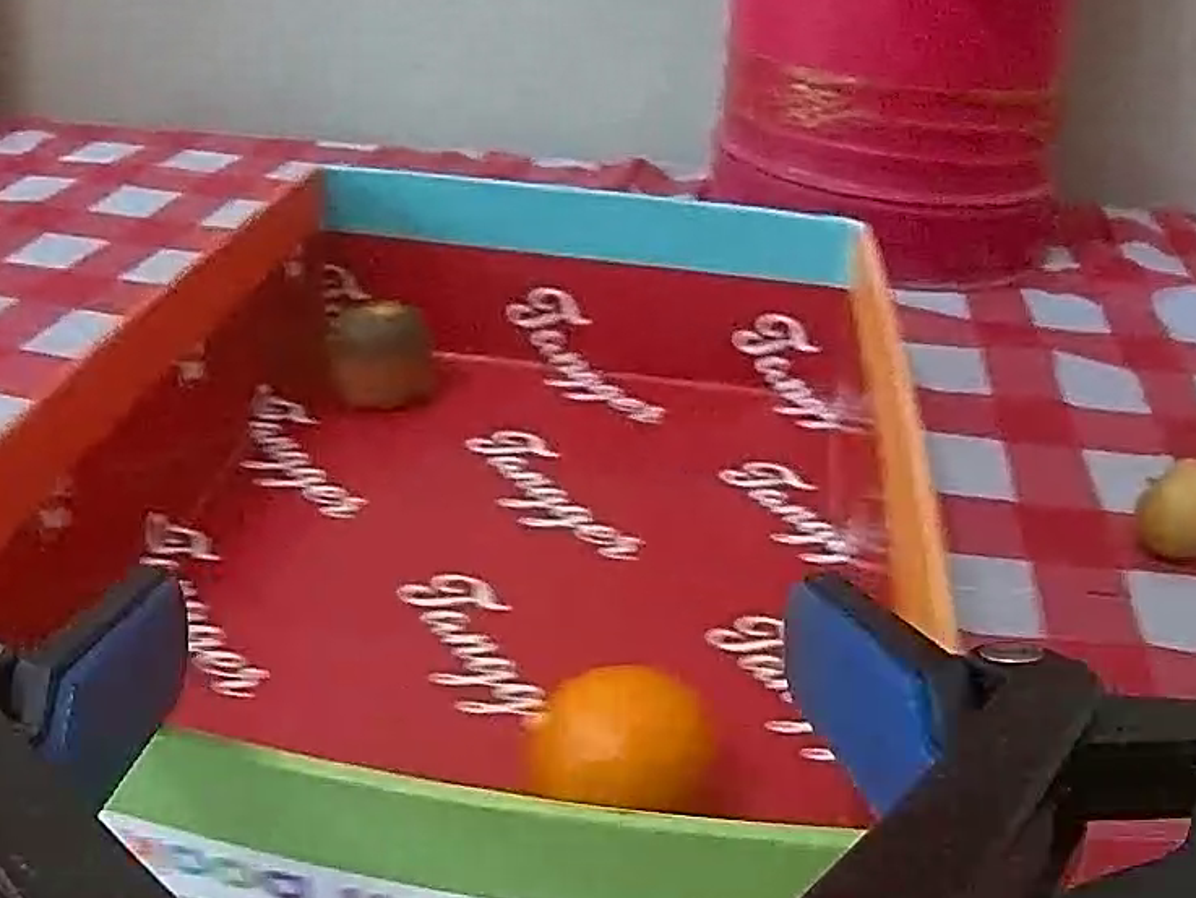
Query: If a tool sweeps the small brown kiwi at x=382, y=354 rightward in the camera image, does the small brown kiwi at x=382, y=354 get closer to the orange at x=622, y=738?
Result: yes
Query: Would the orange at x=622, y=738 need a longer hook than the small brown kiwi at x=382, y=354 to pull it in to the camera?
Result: no
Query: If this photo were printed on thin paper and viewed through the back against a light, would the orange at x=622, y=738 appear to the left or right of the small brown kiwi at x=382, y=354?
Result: left
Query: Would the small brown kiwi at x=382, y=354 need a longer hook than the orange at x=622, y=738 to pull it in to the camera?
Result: yes
